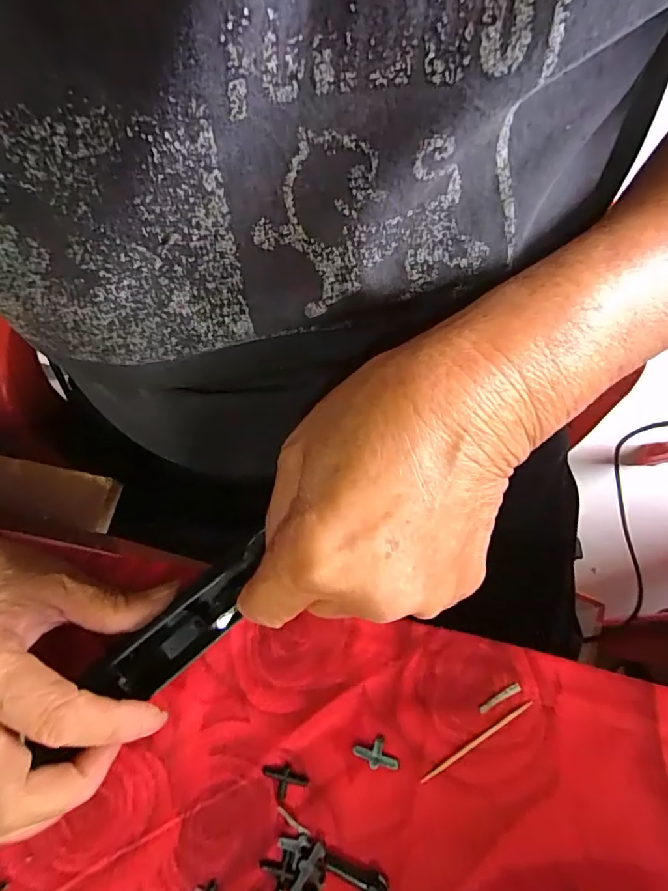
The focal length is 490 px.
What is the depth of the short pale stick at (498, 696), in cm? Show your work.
Endpoints: (478, 709), (520, 686)
Actual size ~ 2.3 cm
Size in pixels = sqrt((520 - 478)**2 + (709 - 686)**2) = 48 px
Distance = focal length * actual size / size in pixels = 490 * 2.3 / 48 = 23.5 cm
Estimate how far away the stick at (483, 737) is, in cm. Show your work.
Endpoints: (421, 782), (532, 701)
Actual size ~ 6.4 cm
Size in pixels = sqrt((532 - 421)**2 + (782 - 701)**2) = 137 px
Distance = focal length * actual size / size in pixels = 490 * 6.4 / 137 = 22.9 cm
